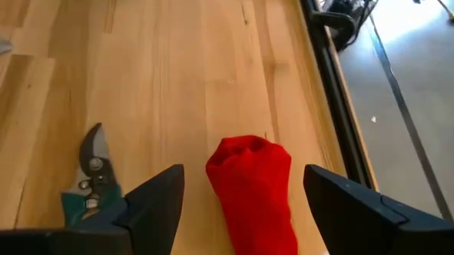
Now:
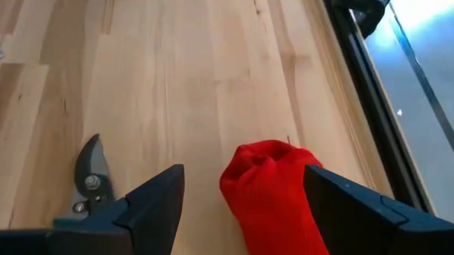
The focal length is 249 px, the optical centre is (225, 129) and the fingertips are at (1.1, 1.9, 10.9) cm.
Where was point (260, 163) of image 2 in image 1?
[240, 152]
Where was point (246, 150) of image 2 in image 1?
[229, 142]
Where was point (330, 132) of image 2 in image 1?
[301, 131]
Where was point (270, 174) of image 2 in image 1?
[247, 162]
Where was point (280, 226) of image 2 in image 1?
[253, 203]
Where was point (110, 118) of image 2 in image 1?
[111, 110]
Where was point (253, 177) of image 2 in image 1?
[234, 163]
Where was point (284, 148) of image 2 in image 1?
[261, 142]
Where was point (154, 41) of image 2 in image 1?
[151, 42]
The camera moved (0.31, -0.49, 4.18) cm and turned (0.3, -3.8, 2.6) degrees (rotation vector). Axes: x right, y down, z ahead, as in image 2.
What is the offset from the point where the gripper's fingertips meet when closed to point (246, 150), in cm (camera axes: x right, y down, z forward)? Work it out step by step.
Same point in image 1: (229, 142)
Lens distortion: small
Without the rotation = (229, 142) rotated by (-0.3, 3.8, -2.6) degrees = (246, 143)
Disparity in y = 143 - 150 = -7 px, too small to triangulate
Estimated depth ≈ 19.3 cm
Right of the camera = (x - centre x) · depth / focal length = (246 - 225) · 19.3 / 249 = 1.6 cm
Down from the camera = (y - centre y) · depth / focal length = (150 - 129) · 19.3 / 249 = 1.6 cm
From the fingertips = (right, down, depth) - fingertips = (1.6, 1.6, 19.3) - (1.1, 1.9, 10.9) = (0.5, -0.3, 8.4) cm
Between the fingers? no
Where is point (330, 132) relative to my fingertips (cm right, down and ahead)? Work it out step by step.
Same point in image 1: (301, 131)
Lens distortion: small
Without the rotation = (301, 131) rotated by (-0.3, 3.8, -2.6) degrees = (319, 128)
Disparity in x = 319 - 330 = -11 px
Pixels from centre = 319 - 225 = 94 px
Depth = (focal length · move right - pixels from centre · move ahead) / disparity = (249 · 0.31 - 94 · 4.18) / (-11) = (77.19 - 392.92) / (-11) = -315.73 / (-11) = 28.7 cm
Right of the camera = (x - centre x) · depth / focal length = (330 - 225) · 28.7 / 249 = 12.1 cm
Down from the camera = (y - centre y) · depth / focal length = (132 - 129) · 28.7 / 249 = 0.3 cm
From the fingertips = (right, down, depth) - fingertips = (12.1, 0.3, 28.7) - (1.1, 1.9, 10.9) = (11.0, -1.6, 17.8) cm
Between the fingers? no
